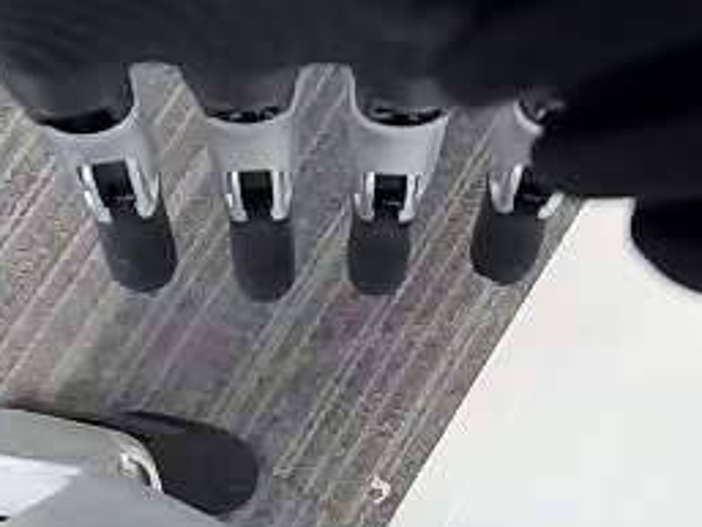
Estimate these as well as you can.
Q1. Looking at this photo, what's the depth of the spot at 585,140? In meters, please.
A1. 0.079

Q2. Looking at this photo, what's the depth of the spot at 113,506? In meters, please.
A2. 0.156

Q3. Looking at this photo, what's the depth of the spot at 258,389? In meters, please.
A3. 0.618

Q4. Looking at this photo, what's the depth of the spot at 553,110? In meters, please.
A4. 0.084

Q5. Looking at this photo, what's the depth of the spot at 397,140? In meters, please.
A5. 0.145

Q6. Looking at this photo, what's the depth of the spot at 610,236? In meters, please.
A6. 0.574

